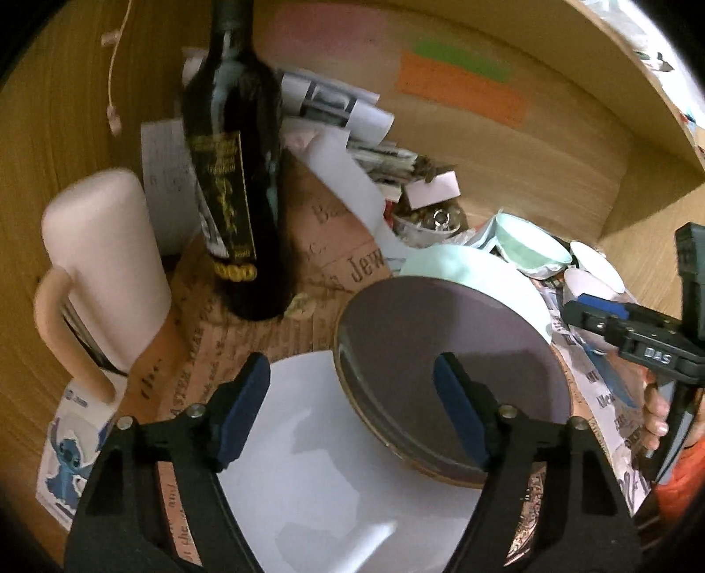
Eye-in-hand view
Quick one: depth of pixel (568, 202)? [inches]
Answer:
15.0 inches
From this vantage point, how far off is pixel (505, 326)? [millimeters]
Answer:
220 millimeters
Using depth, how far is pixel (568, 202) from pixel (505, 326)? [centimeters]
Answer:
37.8 centimeters
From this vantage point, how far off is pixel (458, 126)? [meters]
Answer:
0.325 meters
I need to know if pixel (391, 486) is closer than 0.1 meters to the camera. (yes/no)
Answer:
no
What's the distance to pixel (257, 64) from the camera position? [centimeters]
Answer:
12.6 centimeters
